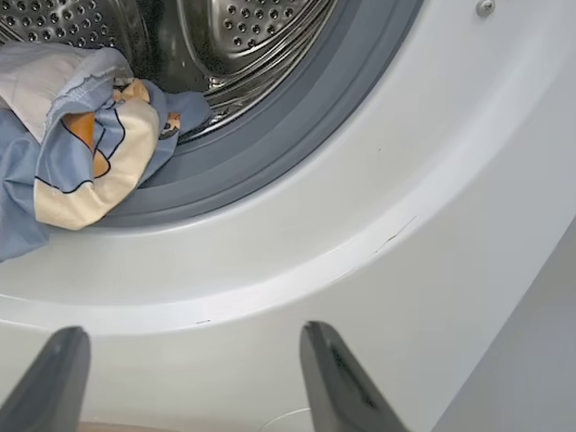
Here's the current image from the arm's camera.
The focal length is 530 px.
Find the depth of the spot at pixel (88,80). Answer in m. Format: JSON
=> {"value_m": 0.332}
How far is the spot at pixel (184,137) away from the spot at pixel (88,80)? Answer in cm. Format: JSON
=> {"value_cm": 7.2}
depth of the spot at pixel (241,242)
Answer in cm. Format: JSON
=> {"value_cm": 34.3}
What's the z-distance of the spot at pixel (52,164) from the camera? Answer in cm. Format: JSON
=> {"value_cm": 27.9}
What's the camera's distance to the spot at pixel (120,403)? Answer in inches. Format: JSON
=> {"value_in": 16.0}
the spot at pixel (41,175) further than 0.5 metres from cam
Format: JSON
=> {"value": false}
